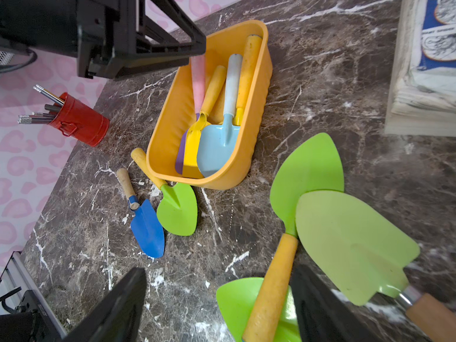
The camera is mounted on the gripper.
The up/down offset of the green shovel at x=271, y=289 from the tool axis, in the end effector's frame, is 9.1 cm down.
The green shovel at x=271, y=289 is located 11.8 cm from the end effector's fingertips.
